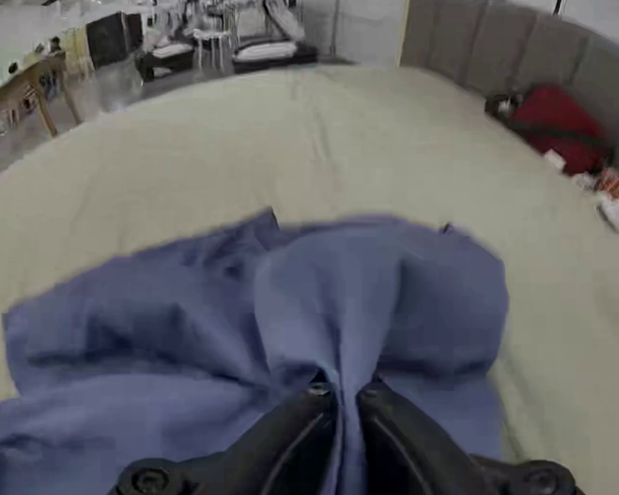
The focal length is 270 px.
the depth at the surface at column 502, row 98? Roughly 51.7 centimeters.
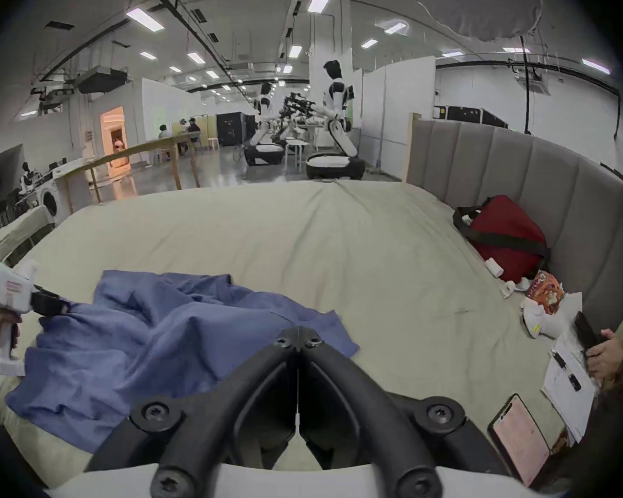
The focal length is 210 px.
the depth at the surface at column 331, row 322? Roughly 27.4 centimeters.
